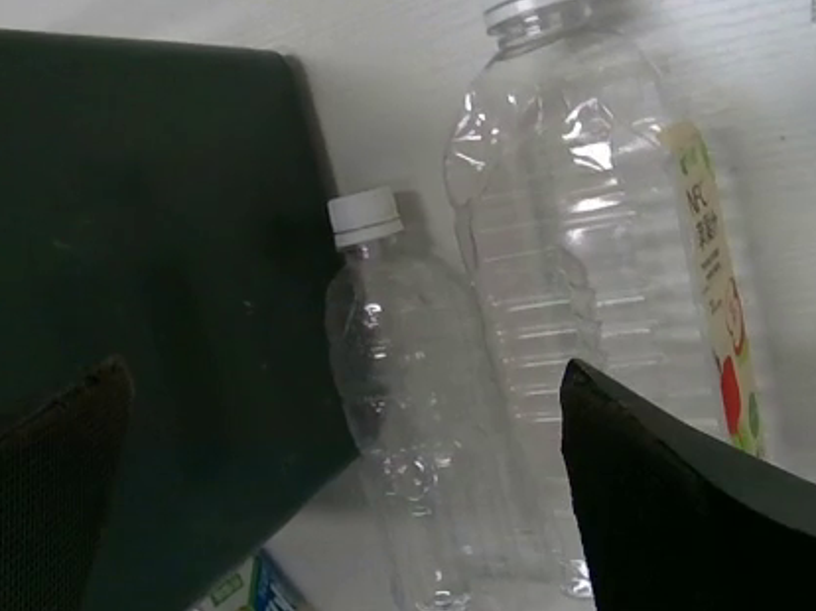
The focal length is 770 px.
the longer bottle seen at (584, 192) horizontal side vs hand = Right
the longer bottle seen at (584, 192) ahead of fingertips along the gripper's axis = 11.1 centimetres
